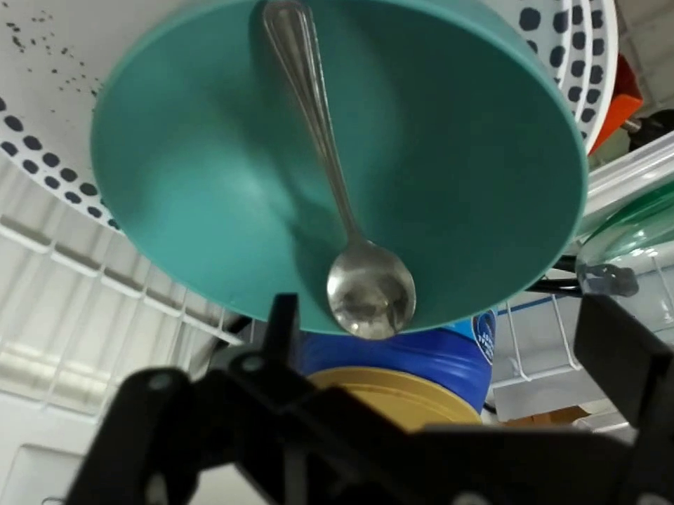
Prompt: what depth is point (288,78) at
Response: About 19.9 cm.

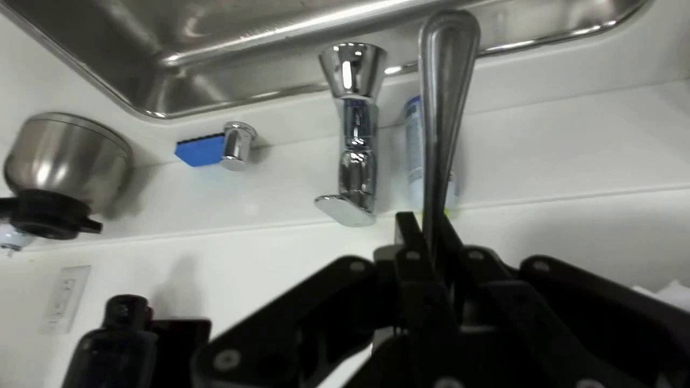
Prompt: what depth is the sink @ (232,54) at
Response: About 66.8 cm.

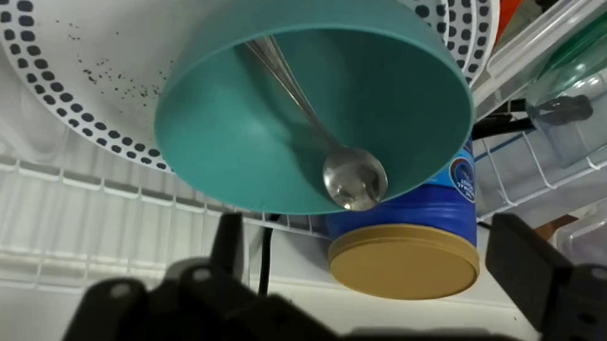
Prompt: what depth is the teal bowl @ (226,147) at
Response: About 31.1 cm.

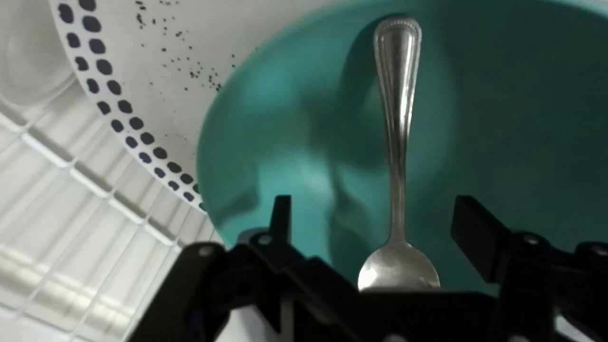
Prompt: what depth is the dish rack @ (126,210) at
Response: About 29.2 cm.

